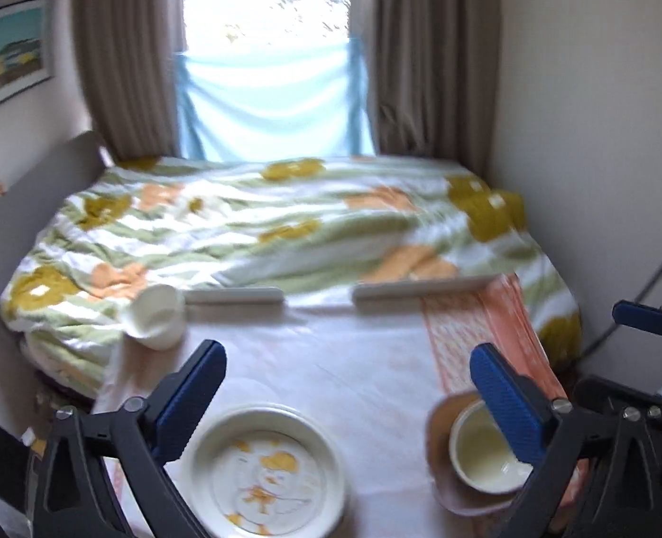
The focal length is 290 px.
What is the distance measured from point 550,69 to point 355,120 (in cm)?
102.4

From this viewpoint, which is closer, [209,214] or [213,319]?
[213,319]

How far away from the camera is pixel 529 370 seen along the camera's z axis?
1.113 feet

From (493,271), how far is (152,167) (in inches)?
62.81

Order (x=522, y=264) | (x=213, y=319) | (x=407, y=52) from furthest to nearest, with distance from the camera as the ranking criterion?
(x=407, y=52) → (x=522, y=264) → (x=213, y=319)

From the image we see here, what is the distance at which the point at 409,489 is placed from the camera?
25.7cm

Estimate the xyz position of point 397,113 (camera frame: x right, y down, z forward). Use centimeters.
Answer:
(31.5, -75.6, 125.0)

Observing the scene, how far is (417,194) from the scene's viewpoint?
3.440ft

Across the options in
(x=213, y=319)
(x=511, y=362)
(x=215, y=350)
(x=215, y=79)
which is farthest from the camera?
(x=215, y=79)

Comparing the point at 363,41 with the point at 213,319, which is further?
the point at 363,41

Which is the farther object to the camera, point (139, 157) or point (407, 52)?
point (139, 157)

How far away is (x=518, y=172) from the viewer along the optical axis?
1031 mm

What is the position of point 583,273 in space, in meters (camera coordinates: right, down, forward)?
(0.828, 0.023, 0.699)

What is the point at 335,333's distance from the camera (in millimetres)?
430

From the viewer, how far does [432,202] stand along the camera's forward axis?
3.340 ft

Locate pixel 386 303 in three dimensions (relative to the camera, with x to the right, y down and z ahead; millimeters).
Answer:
(88, 55, 463)

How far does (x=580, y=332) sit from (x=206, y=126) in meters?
1.869

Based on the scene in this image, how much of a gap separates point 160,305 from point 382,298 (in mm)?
378

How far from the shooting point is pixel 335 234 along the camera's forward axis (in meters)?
0.782

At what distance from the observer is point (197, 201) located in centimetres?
103.5

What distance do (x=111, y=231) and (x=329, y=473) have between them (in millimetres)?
1097

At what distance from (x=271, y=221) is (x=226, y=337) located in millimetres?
593

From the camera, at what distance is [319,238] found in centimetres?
77.6
